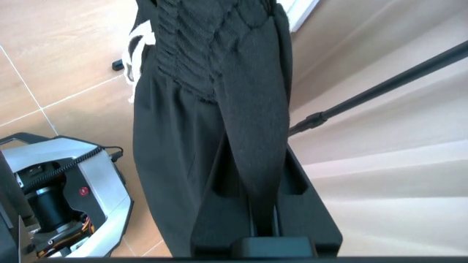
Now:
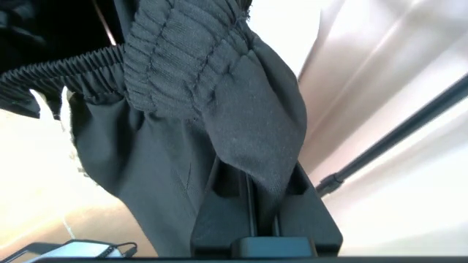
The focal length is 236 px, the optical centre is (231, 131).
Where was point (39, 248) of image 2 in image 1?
[28, 138]
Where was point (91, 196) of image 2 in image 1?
[75, 98]
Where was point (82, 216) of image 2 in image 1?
[66, 116]
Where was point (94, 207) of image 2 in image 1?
[78, 109]
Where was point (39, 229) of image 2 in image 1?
[22, 122]
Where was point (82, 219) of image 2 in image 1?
[67, 119]
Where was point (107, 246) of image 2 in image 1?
[94, 146]
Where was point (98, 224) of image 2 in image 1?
[82, 127]
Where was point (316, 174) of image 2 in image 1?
[298, 114]
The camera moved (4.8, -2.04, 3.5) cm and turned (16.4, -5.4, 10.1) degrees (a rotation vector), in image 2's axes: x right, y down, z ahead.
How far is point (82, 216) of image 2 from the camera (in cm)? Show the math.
Same point in image 1: (66, 116)
Lens distortion: small
Without the rotation = (66, 116) rotated by (-16.4, 5.4, -10.1) degrees = (97, 210)
Parallax in x = 97 - 82 = 15 px
Pixels from centre = 97 - 231 = -134 px
Depth = (focal length * move right - pixels from centre * move ahead) / parallax = (236 * 4.8 - (-134) * 3.5) / 15 = (1132.8 - (-469)) / 15 = 1601.8 / 15 = 106.8 cm
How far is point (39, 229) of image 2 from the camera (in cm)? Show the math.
Same point in image 1: (22, 122)
Lens distortion: small
Without the rotation = (22, 122) rotated by (-16.4, 5.4, -10.1) degrees = (57, 223)
Parallax in x = 57 - 39 = 18 px
Pixels from centre = 57 - 231 = -174 px
Depth = (focal length * move right - pixels from centre * move ahead) / parallax = (236 * 4.8 - (-174) * 3.5) / 18 = (1132.8 - (-609)) / 18 = 1741.8 / 18 = 96.8 cm
